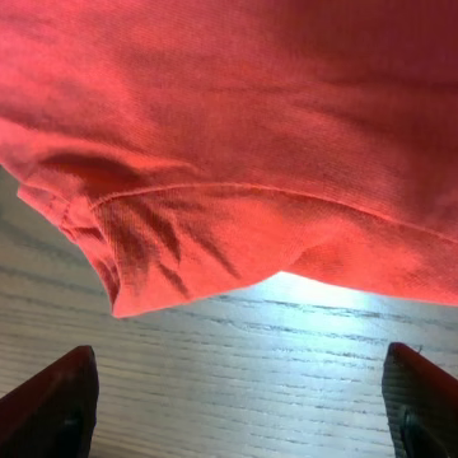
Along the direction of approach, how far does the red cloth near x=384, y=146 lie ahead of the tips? 4.1 cm.
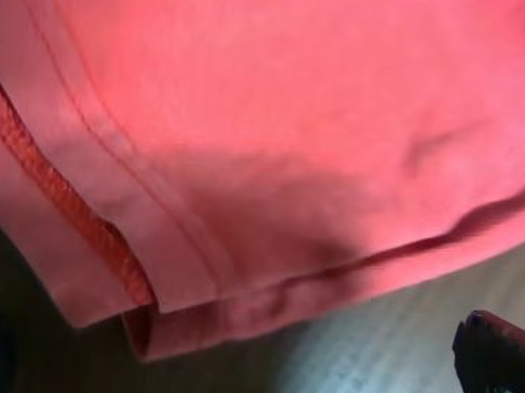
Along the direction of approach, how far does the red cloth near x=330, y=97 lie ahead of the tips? 6.3 cm.
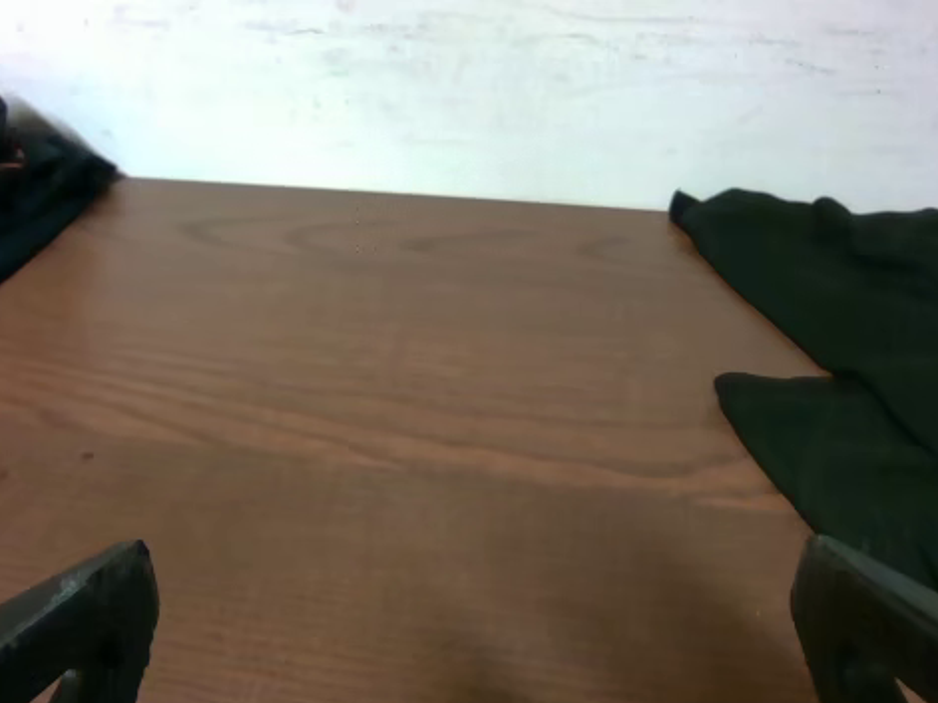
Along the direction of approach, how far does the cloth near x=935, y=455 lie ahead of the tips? 19.6 cm.
